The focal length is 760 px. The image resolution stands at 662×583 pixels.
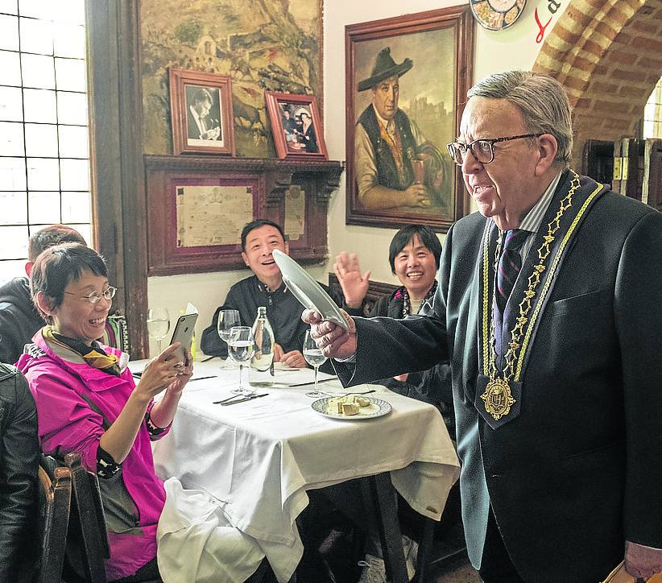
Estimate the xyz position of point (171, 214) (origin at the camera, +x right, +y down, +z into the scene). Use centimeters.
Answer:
(-92, -44, 439)

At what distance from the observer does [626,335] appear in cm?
154

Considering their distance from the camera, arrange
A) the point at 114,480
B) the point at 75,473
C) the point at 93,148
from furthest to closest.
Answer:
the point at 93,148, the point at 114,480, the point at 75,473

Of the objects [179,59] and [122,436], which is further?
[179,59]

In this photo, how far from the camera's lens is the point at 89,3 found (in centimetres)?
402

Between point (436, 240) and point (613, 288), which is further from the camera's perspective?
point (436, 240)

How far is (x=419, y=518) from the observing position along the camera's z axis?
11.4 ft

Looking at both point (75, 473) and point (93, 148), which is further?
point (93, 148)

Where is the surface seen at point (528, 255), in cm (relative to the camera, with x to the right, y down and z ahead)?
(44, -8, 170)

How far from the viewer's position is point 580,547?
1667 mm

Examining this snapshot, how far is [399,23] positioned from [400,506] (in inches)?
105

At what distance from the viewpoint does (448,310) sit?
6.41 ft

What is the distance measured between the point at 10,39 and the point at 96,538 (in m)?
2.80

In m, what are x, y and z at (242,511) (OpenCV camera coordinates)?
(-0.31, 0.77, 2.68)

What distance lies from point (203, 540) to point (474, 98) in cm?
169

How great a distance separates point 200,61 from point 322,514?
2.60 metres

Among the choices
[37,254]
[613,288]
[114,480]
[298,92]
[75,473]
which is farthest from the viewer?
[298,92]

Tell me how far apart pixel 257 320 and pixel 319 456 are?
705mm

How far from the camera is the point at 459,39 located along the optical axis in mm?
4059

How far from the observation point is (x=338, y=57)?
191 inches

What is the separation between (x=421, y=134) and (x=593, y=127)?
3.11ft

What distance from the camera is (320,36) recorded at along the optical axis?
4906 millimetres

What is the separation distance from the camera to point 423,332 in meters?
2.01
